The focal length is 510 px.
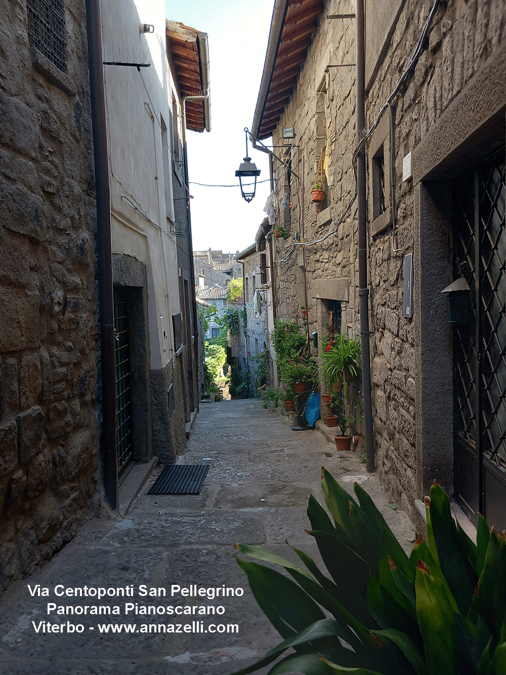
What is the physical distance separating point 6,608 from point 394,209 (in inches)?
125

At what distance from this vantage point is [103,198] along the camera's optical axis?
3.38 metres

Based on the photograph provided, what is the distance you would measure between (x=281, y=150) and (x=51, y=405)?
9.18 meters

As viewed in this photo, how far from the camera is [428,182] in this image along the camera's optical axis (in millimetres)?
2861

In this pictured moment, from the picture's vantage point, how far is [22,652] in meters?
1.92

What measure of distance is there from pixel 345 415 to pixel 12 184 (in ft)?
14.0

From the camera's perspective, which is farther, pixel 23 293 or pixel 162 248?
pixel 162 248

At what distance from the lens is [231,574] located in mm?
2555

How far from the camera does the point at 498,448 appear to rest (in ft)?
7.84

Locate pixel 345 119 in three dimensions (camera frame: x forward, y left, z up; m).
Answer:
(5.38, -0.97, 2.28)

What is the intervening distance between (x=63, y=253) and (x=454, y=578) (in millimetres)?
2447

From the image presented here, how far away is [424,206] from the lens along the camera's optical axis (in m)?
2.87

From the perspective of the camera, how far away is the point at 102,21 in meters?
3.72

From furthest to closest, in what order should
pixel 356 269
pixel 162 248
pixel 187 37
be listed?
pixel 187 37, pixel 162 248, pixel 356 269

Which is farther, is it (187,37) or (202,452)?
(187,37)

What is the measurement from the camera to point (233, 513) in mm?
3537

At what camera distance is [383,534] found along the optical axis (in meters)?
1.63

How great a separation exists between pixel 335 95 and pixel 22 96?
14.1 feet

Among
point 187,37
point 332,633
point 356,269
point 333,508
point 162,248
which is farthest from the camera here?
point 187,37

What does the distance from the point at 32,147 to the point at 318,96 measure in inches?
207

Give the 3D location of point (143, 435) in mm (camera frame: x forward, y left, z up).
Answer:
(4844, 1031, -924)

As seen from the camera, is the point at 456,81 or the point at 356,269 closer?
the point at 456,81

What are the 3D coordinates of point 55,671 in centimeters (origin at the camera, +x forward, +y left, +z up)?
(184, 70, -119)
